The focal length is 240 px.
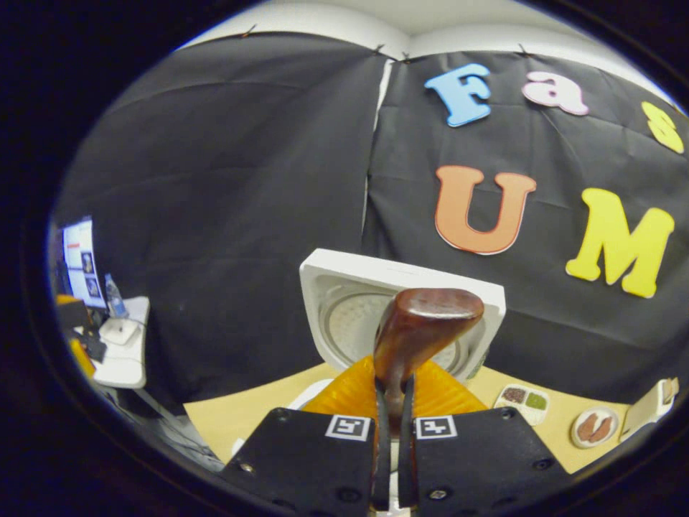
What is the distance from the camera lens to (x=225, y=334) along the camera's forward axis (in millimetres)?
887

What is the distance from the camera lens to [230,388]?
91.3 centimetres

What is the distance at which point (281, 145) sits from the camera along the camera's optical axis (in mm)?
849

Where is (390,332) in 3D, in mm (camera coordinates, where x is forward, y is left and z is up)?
(79, -16, -30)

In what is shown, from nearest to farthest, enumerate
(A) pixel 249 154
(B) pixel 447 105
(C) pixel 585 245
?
1. (C) pixel 585 245
2. (B) pixel 447 105
3. (A) pixel 249 154

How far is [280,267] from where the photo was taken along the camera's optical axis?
3.207 feet

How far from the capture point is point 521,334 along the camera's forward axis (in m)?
0.512

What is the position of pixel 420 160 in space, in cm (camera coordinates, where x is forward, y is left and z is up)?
(72.1, -25.4, 40.1)

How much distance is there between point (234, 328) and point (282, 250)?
45.2 centimetres

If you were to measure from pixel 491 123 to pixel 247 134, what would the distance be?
3.025 feet

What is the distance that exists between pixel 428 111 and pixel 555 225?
65.1 centimetres

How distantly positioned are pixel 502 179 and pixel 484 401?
72.4cm

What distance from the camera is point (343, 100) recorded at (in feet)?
2.428

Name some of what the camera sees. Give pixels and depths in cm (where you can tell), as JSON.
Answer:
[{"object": "spoon", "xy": [415, 338], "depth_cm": 7.4}, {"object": "round plate", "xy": [593, 426]}, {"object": "small divided dish", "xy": [522, 401], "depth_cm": 33.0}, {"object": "lid", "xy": [357, 316], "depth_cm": 23.7}]

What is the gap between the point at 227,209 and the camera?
2.660ft

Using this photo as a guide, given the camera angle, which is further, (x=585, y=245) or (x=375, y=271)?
(x=585, y=245)

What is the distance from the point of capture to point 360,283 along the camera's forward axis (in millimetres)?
218

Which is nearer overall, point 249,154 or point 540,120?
point 540,120
